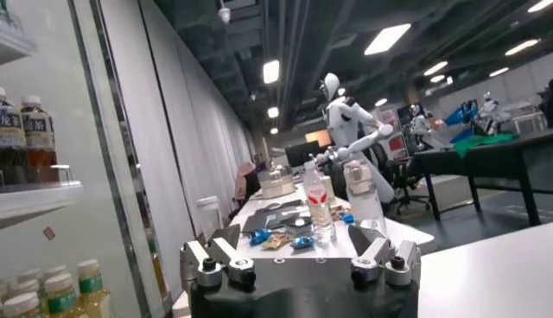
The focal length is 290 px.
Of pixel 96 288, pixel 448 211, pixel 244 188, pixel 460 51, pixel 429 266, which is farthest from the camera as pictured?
pixel 460 51

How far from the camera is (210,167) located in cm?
427.2

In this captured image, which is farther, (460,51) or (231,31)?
(460,51)

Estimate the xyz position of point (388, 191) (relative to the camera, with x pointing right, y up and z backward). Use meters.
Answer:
(0.862, -0.215, -2.195)

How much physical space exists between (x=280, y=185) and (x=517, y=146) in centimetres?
164.2

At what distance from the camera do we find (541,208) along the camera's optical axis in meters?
2.599

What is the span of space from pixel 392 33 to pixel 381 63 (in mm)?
2082

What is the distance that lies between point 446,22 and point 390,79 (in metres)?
1.669

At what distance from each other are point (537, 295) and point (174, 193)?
8.721 ft

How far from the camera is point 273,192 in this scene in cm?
216.8

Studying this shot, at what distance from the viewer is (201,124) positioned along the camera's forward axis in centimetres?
437.0

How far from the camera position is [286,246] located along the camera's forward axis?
2.720 ft

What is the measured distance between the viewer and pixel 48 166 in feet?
1.891

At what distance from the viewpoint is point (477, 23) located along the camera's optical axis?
6.245m

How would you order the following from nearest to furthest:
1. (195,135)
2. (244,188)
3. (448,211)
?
(448,211)
(195,135)
(244,188)

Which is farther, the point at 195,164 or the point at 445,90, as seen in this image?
the point at 445,90

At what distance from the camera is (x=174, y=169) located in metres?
2.794

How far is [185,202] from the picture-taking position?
2.867 metres

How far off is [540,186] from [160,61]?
12.472 feet

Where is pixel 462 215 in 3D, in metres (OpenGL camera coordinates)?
(1.981, -0.555, -3.010)

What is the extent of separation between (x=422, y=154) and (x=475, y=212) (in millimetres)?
896

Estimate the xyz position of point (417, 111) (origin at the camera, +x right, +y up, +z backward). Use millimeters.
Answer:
(2790, 1018, -5608)

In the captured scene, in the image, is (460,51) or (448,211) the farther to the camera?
(460,51)
